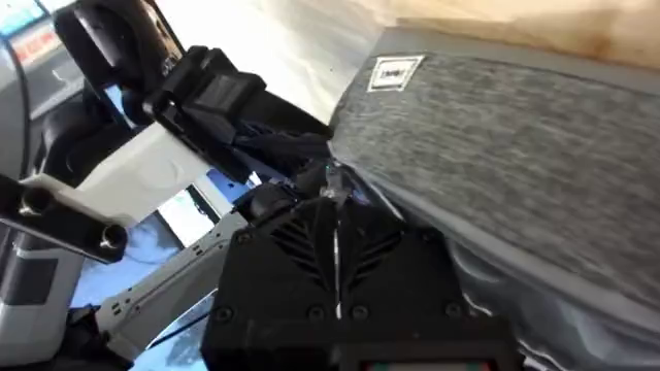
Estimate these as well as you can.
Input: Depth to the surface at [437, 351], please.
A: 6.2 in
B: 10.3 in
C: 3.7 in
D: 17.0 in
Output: C
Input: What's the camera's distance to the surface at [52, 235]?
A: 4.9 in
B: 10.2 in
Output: B
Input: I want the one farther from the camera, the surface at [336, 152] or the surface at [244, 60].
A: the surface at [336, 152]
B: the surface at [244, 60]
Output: B
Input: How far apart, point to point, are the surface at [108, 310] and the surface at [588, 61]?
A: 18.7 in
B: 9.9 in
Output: A
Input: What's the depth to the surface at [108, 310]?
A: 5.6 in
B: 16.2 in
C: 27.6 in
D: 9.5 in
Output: B
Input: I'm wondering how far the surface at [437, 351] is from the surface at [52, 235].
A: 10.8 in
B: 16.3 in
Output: A
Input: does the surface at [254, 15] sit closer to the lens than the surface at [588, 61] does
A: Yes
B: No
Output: B
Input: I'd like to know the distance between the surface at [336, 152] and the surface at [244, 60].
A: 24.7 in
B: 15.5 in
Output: B
